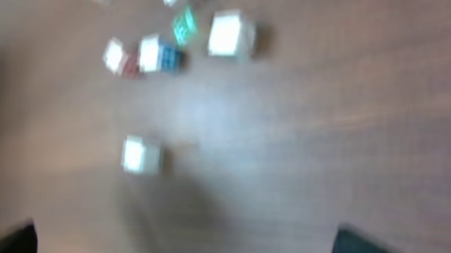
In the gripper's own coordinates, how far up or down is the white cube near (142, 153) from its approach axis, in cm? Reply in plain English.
The up/down move of the end effector in its own frame that lines it up with the white cube near (142, 153) is 9.4 centimetres down.
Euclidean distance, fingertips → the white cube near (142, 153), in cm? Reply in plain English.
The distance separating the white cube near (142, 153) from the fingertips is 24.7 centimetres.
